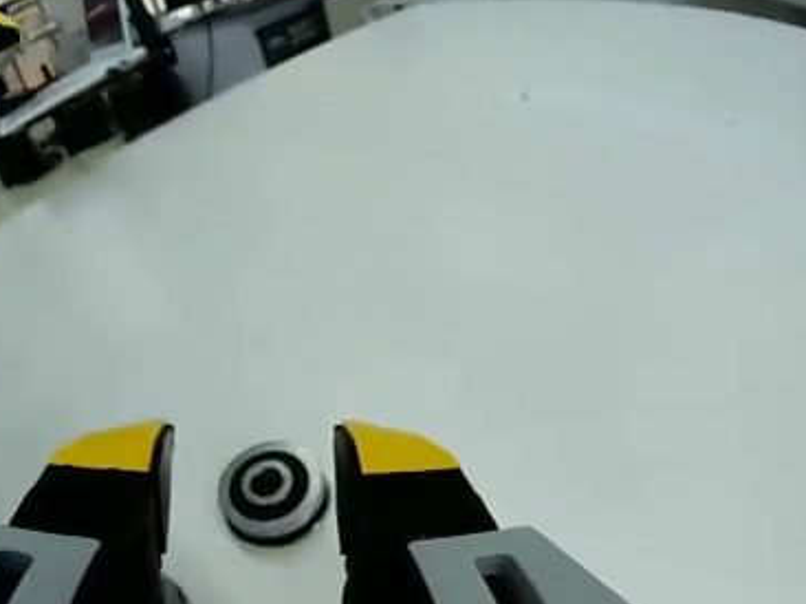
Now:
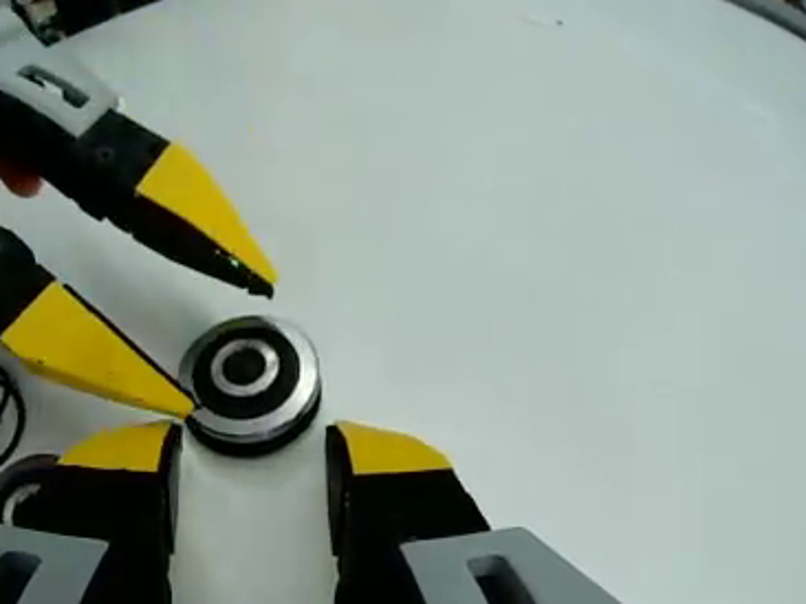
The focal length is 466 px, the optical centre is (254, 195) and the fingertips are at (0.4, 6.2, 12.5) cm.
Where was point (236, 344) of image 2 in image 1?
[259, 466]
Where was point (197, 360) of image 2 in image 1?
[231, 481]
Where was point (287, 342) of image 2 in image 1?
[298, 462]
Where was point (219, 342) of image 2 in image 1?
[246, 465]
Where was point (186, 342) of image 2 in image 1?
[221, 468]
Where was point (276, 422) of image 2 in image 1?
[294, 520]
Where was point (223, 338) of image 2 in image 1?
[249, 462]
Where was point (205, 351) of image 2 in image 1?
[236, 473]
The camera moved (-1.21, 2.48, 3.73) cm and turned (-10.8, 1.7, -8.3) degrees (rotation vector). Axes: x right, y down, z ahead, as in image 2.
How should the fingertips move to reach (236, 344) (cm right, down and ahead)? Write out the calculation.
Same point in image 1: (259, 466)
Lens distortion: too large to triangulate
Depth ≈ 13.3 cm
Right of the camera = (x − centre x) × depth / focal length = (236 − 254) × 13.3 / 466 = -0.5 cm
Down from the camera = (y − centre y) × depth / focal length = (344 − 195) × 13.3 / 466 = 4.3 cm
From the fingertips = (right, down, depth) − fingertips = (-0.5, 4.3, 13.3) − (0.4, 6.2, 12.5) = (-0.9, -1.9, 0.8) cm
Would the fingertips close on that exact spot? maybe
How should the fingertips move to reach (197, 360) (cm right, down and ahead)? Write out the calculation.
Same point in image 1: (231, 481)
Lens distortion: too large to triangulate
Depth ≈ 13.1 cm
Right of the camera ≈ -1.7 cm
Down from the camera ≈ 4.9 cm
From the fingertips = (right, down, depth) − fingertips = (-1.7, 4.9, 13.1) − (0.4, 6.2, 12.5) = (-2.1, -1.3, 0.6) cm
Would the fingertips close on that exact spot? maybe
